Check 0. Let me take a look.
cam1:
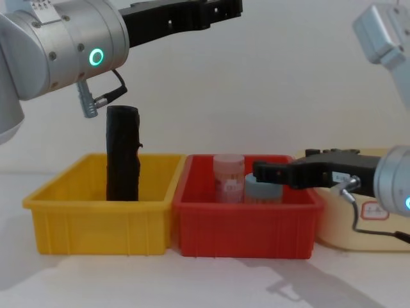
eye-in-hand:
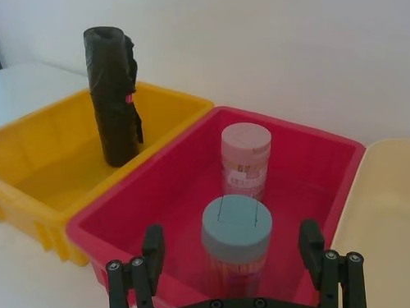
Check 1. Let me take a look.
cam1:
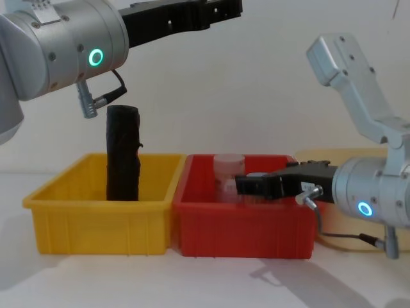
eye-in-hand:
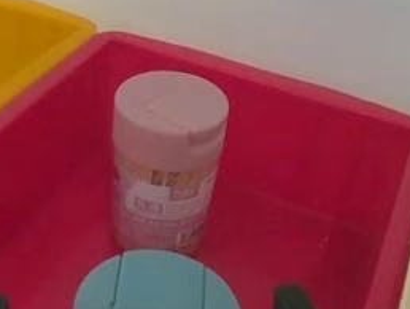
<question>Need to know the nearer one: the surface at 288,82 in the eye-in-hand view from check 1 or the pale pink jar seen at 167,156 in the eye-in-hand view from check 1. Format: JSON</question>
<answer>{"estimate": "pale pink jar seen at 167,156 in the eye-in-hand view from check 1"}</answer>
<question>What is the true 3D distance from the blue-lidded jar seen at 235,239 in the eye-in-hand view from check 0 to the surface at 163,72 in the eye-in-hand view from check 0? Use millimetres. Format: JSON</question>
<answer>{"estimate_mm": 401}</answer>
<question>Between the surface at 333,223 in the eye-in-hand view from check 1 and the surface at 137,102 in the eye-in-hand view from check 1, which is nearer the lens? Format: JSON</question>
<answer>{"estimate": "surface at 137,102 in the eye-in-hand view from check 1"}</answer>
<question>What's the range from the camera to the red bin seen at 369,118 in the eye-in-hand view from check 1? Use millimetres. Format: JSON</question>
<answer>{"estimate_mm": 315}</answer>
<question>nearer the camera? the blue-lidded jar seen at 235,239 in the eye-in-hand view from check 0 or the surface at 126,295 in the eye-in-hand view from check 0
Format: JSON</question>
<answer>{"estimate": "surface at 126,295 in the eye-in-hand view from check 0"}</answer>
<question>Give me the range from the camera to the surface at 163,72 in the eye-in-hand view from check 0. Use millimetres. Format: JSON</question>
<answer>{"estimate_mm": 550}</answer>
